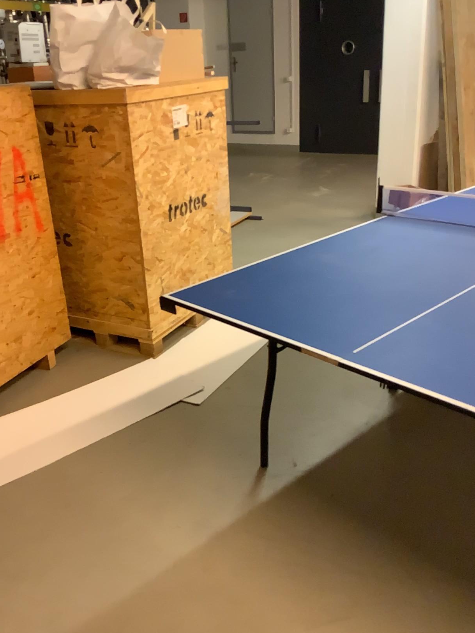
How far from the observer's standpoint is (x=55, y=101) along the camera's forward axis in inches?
118

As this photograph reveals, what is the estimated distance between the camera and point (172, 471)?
95.2 inches

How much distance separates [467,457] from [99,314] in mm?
2008

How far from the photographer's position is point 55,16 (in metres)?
2.85

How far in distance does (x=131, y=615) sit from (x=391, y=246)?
1615 millimetres

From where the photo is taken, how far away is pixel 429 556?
197 centimetres

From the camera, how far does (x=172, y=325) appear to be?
3508mm

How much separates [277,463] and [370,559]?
1.86ft

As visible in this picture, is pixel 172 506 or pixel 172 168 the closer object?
pixel 172 506

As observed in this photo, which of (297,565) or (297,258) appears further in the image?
(297,258)

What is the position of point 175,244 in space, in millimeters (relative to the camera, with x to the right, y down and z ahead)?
(-346, -402, 3406)

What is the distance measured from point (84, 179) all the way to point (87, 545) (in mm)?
1831

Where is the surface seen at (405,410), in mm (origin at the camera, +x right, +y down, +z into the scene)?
(743, 414, 2754)

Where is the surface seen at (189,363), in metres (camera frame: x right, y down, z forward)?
(-0.25, 0.25, 3.22)

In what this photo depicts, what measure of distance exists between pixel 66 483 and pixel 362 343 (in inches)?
52.6

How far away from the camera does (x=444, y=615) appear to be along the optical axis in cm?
177

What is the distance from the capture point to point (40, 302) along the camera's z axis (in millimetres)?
3137

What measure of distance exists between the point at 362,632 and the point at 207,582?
47 centimetres

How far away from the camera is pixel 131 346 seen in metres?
3.47

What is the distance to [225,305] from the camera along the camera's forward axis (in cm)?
201

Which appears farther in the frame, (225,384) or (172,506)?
(225,384)

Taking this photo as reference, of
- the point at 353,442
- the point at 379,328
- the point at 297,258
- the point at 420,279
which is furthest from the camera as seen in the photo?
the point at 353,442

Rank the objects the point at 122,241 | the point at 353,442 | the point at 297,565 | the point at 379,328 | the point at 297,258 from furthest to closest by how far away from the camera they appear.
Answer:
the point at 122,241, the point at 353,442, the point at 297,258, the point at 297,565, the point at 379,328
